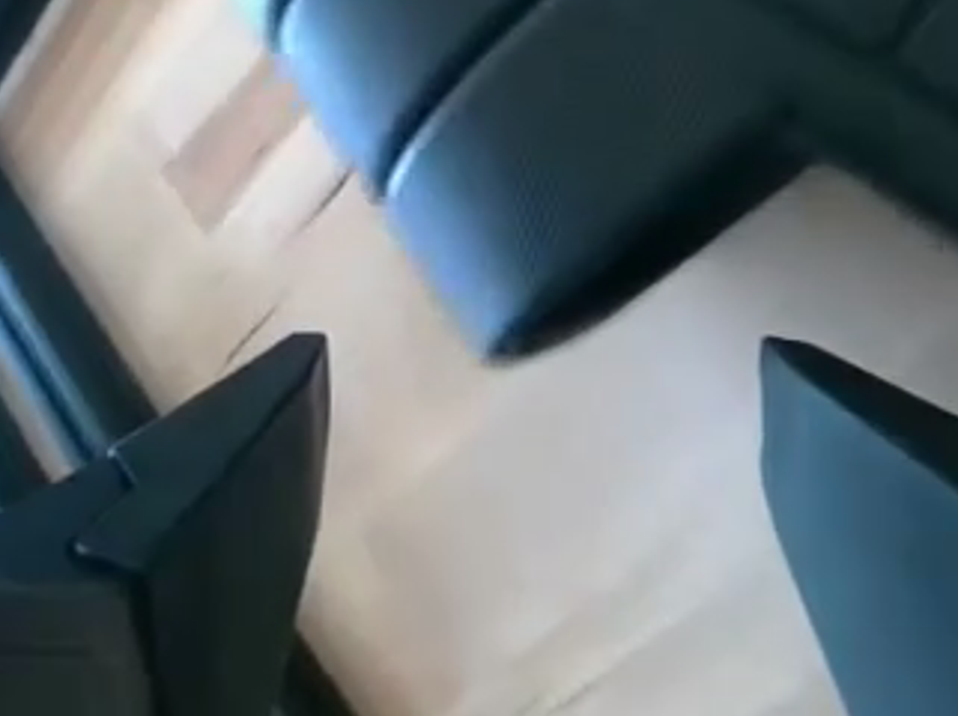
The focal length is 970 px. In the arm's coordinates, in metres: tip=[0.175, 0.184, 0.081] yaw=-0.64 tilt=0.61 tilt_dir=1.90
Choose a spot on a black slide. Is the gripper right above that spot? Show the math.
Black slide: pixel (470, 120)
Where the gripper would land: (769, 301)
Error right in the image: about -0.011 m
Error up in the image: about 0.030 m
Image right, in the arm's axes = (cos(yaw), sin(yaw)) = (cos(-0.64), sin(-0.64)) = (0.802, -0.597)
Image up, in the arm's axes = (-sin(yaw), cos(yaw)) = (0.597, 0.802)
Move = error right * image right + error up * image up = -0.011 * (0.802, -0.597) + 0.030 * (0.597, 0.802) = (0.009, 0.031) m
New position = tip + move = (0.175, 0.184) + (0.009, 0.031) = (0.184, 0.215) m
Distance to move = sqrt(0.009^2 + 0.031^2) = 0.032 m
Lined up (within 0.02 m)? 0.032 >= 0.02, so no
